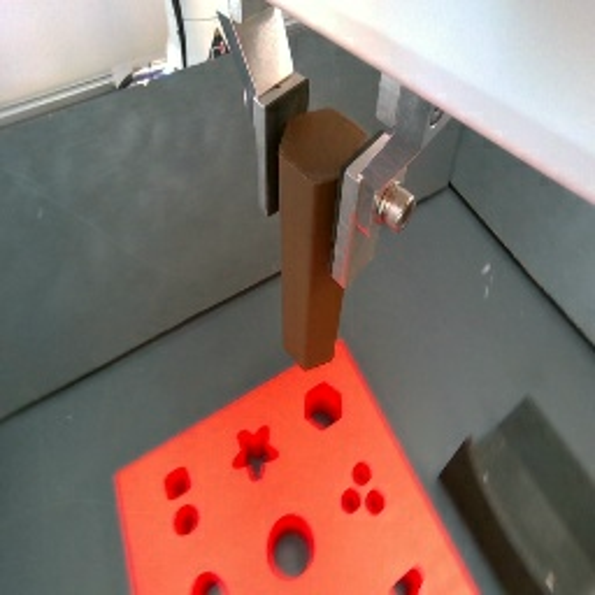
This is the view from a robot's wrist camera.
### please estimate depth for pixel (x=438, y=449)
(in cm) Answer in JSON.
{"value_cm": 37.0}

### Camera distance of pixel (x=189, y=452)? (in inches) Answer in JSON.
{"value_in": 12.7}

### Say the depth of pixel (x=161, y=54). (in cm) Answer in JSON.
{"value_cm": 80.5}

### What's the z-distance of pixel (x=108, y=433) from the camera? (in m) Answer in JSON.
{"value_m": 0.383}

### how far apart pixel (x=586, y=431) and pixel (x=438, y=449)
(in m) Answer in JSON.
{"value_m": 0.159}

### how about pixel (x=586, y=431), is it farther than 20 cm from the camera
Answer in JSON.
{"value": true}

